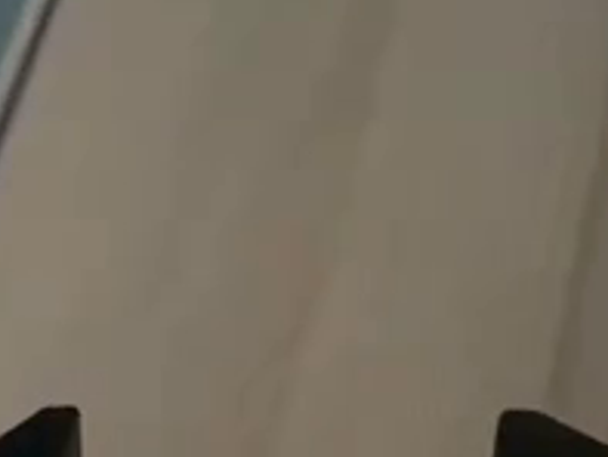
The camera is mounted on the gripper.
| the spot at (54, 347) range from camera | 12.4 inches |
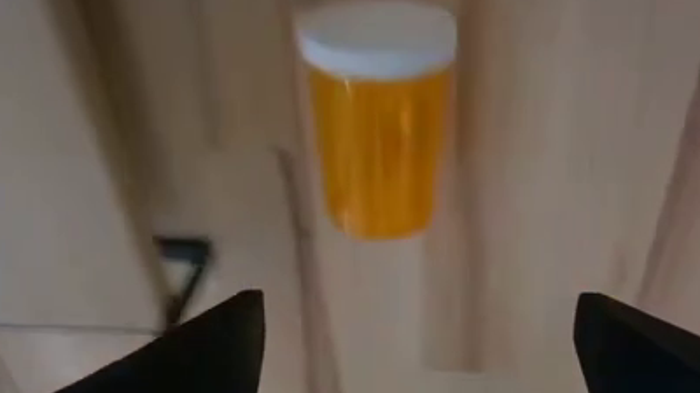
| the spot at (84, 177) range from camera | 7.0 inches |
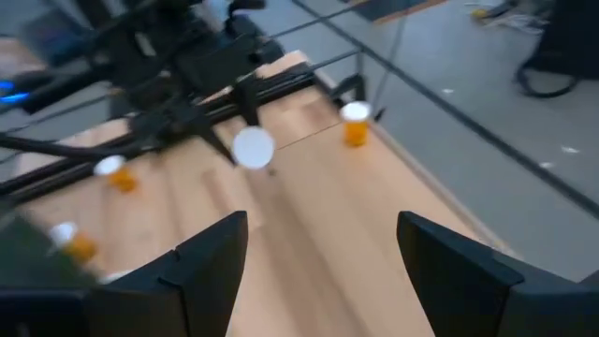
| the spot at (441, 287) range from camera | 3.1 inches |
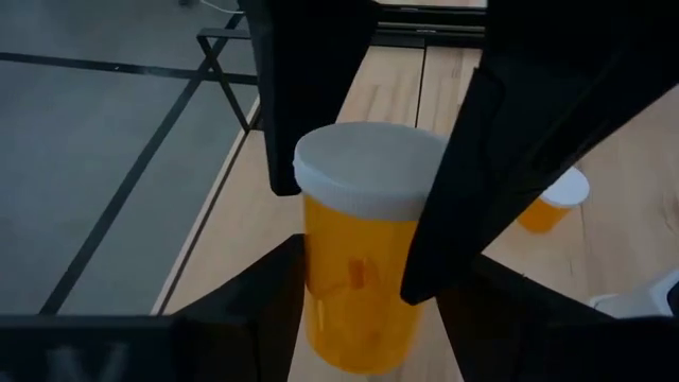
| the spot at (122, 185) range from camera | 62.9 inches |
